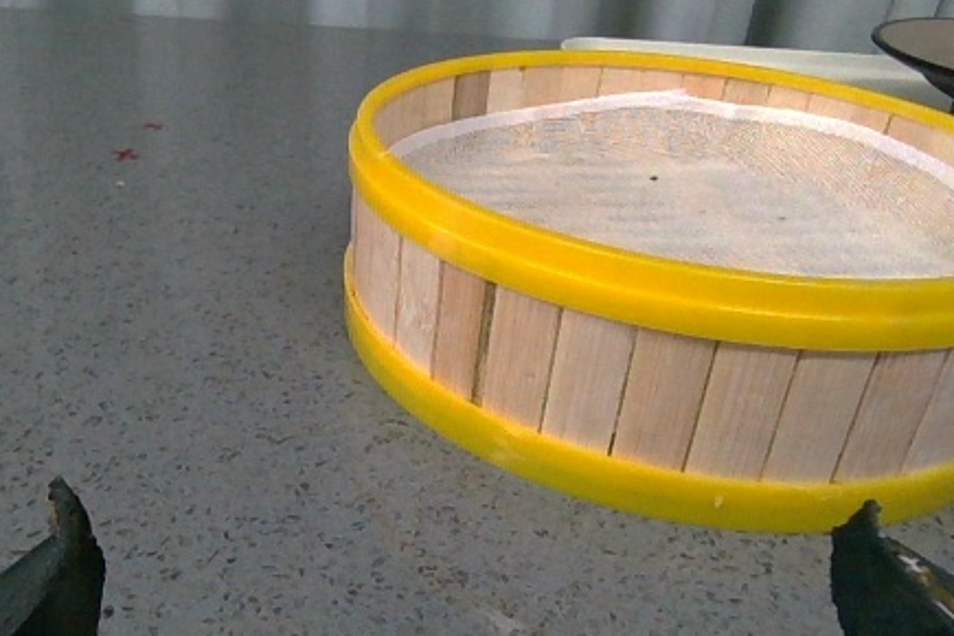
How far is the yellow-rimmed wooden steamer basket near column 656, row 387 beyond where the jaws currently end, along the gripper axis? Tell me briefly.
0.095 meters or so.
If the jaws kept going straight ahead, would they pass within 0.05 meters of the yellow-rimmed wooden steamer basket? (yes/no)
No
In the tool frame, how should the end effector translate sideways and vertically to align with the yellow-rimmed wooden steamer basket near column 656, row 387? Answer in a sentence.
Move the gripper 0.055 meters right and 0.035 meters down.
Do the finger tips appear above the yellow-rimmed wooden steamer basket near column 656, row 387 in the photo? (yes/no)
No.
